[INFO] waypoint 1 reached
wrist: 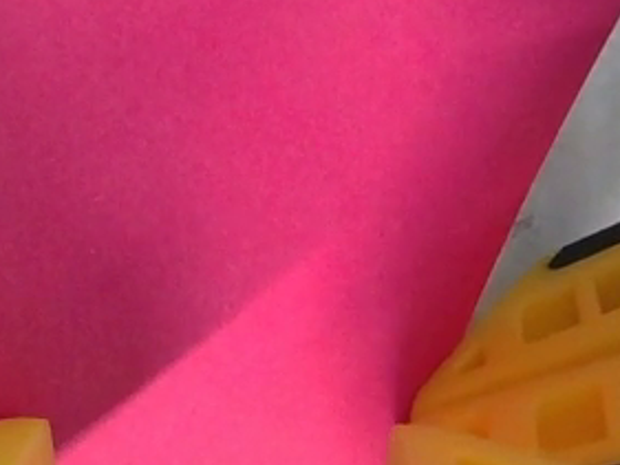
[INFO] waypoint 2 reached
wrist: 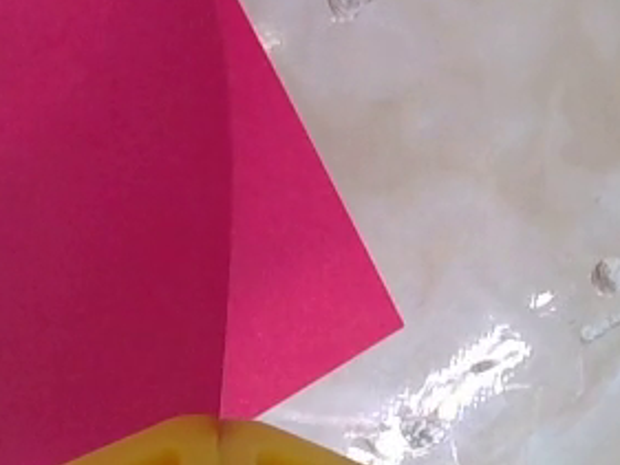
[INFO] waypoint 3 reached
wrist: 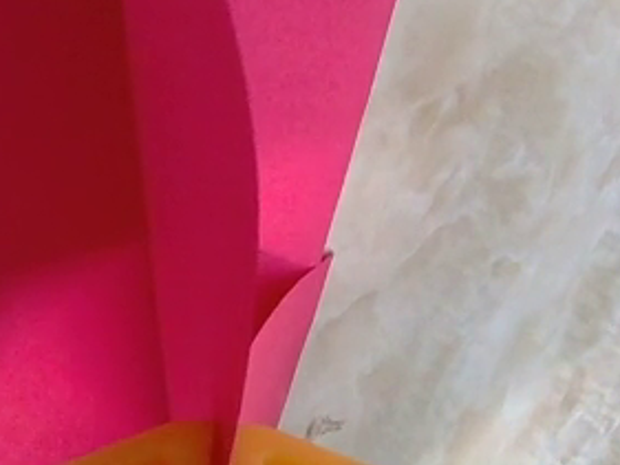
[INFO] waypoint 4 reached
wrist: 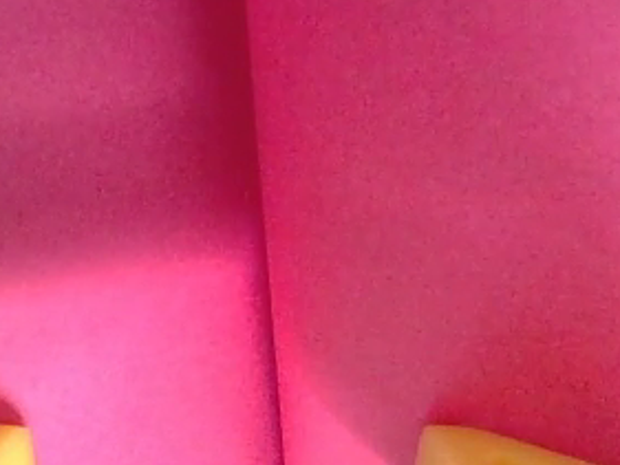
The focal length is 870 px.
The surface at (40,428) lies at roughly 3.4 in from the camera.
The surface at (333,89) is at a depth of 3.3 in.
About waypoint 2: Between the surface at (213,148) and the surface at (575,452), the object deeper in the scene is the surface at (575,452).
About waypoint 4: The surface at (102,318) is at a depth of 3.4 in.
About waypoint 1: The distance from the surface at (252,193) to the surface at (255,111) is 0.4 in.
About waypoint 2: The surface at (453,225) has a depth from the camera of 6.4 in.
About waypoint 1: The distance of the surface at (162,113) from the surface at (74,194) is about 0.6 in.
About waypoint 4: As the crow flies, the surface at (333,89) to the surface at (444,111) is 0.4 in.
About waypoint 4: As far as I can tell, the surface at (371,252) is 3.5 in from the camera.
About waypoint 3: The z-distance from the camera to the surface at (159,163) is 4.3 in.
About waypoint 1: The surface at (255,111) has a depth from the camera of 4.3 in.
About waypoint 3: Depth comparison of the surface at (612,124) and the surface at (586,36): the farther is the surface at (612,124).
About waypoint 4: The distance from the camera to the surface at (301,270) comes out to 3.8 in.
